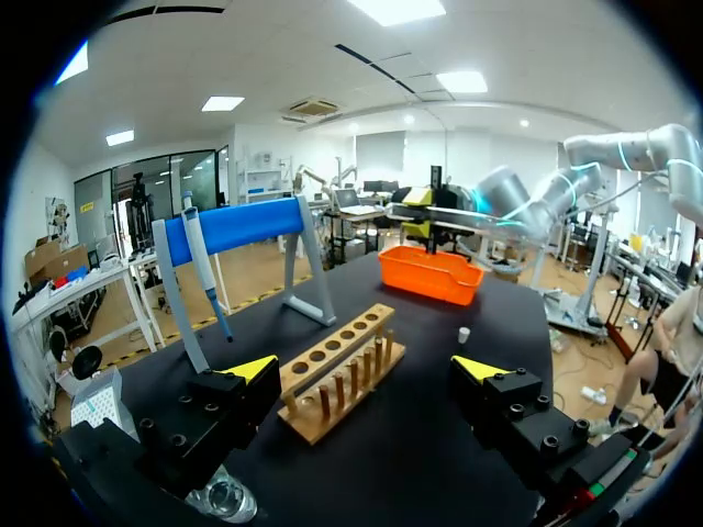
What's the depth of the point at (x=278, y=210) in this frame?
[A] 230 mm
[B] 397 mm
B
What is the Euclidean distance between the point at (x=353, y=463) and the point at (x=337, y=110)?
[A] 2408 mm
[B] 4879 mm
B
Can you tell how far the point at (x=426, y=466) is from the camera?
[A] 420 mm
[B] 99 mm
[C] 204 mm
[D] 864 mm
C
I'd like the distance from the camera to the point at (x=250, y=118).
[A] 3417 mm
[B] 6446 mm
A
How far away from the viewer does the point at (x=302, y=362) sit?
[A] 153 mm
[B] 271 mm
B
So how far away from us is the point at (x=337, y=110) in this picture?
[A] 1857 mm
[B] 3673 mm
B
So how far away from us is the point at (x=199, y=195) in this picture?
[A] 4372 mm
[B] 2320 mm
A
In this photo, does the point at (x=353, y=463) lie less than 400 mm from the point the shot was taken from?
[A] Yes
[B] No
A
